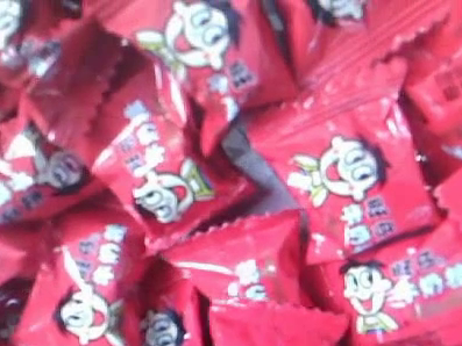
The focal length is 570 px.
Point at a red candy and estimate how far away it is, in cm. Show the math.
Location: (77, 330)
Endpoints: (37, 277), (136, 315)
Apparent span = sqrt((136 - 37)^2 + (315 - 277)^2) = 106 px
Physical span: about 2.2 cm
Depth = focal length * physical span / apparent span = 570 * 2.2 / 106 = 11.8 cm
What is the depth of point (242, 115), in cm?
10.7
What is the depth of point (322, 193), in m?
0.109
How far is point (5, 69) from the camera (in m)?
0.103
